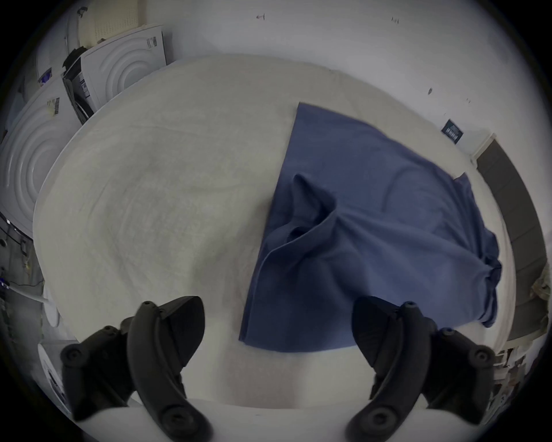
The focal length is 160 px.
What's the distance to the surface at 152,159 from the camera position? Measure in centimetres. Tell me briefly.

16.9 cm from the camera.

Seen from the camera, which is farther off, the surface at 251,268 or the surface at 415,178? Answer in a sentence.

I think the surface at 415,178.

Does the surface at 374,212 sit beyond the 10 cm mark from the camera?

Yes.

